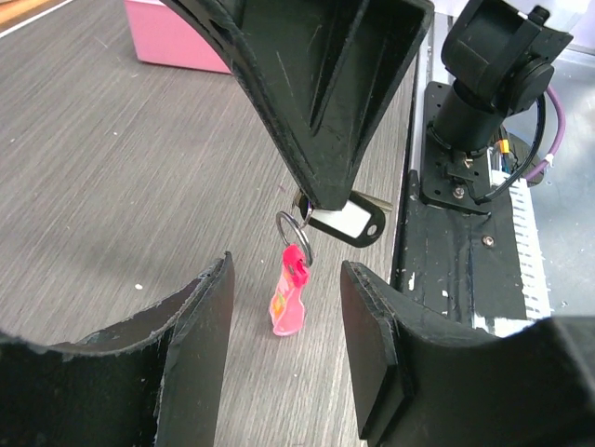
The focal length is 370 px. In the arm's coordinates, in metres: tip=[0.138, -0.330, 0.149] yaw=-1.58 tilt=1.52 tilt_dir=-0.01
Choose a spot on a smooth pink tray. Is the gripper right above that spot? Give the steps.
Smooth pink tray: pixel (165, 41)
Going straight down, the gripper lands at: (275, 364)
Offset right in the picture ~ -0.134 m
Offset up in the picture ~ 0.329 m
Picture right, in the arm's axes = (cos(yaw), sin(yaw)) = (cos(-1.58), sin(-1.58)) = (-0.009, -1.000)
Picture up, in the arm's axes = (-sin(yaw), cos(yaw)) = (1.000, -0.009)
Move = offset right * picture right + offset up * picture up = -0.134 * (-0.009, -1.000) + 0.329 * (1.000, -0.009) = (0.330, 0.131) m
Goal = tip + move = (0.138, -0.330) + (0.330, 0.131) = (0.468, -0.199) m
Length of the move = sqrt(0.330**2 + 0.131**2) = 0.355 m
Lined up (within 0.02 m)? 0.355 >= 0.02, so no
